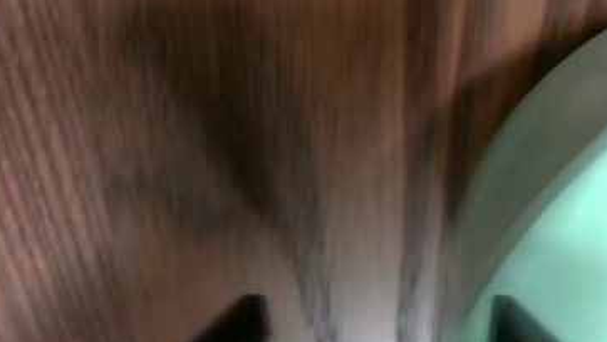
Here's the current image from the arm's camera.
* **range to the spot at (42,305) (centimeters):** 13.0
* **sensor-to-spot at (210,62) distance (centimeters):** 10.0
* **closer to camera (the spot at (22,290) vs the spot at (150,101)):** spot at (150,101)
